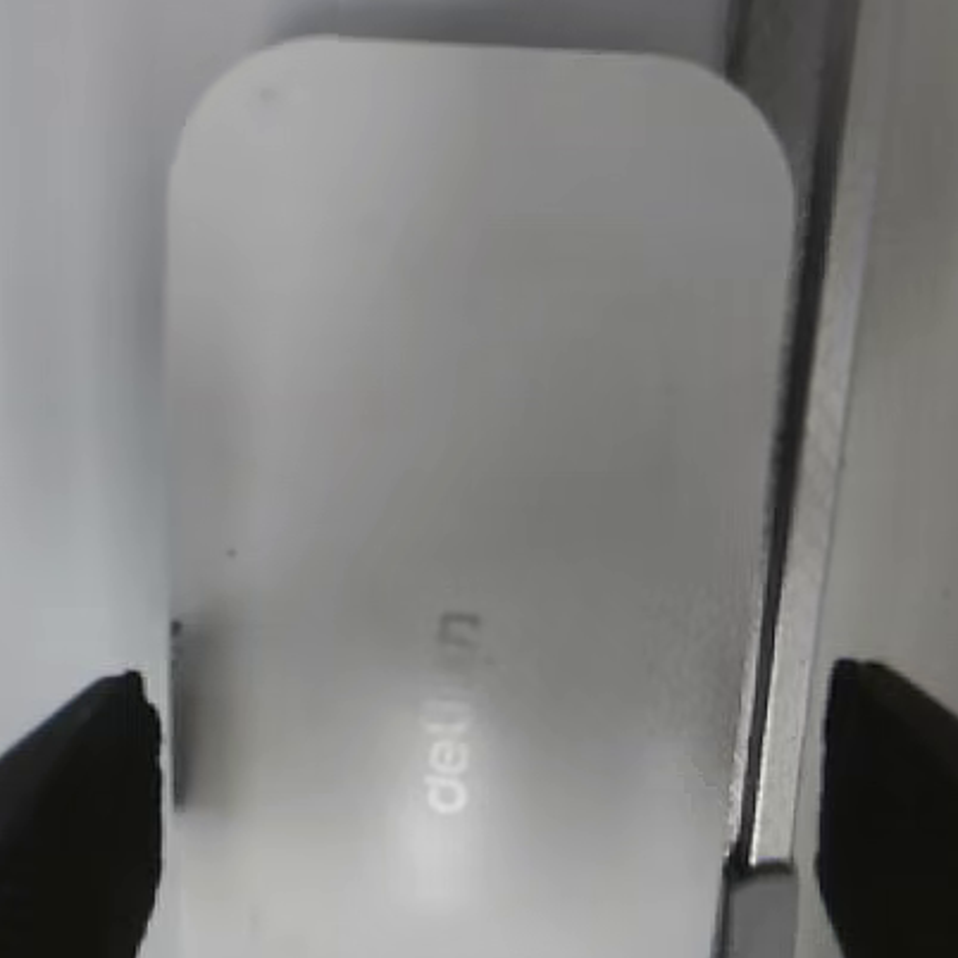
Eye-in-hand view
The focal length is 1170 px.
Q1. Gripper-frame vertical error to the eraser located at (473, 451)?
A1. Move 0.029 m up.

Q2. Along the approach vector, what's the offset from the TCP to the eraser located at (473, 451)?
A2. Roughly 0.011 m ahead of the tips.

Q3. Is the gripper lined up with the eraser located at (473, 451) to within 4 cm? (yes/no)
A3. yes

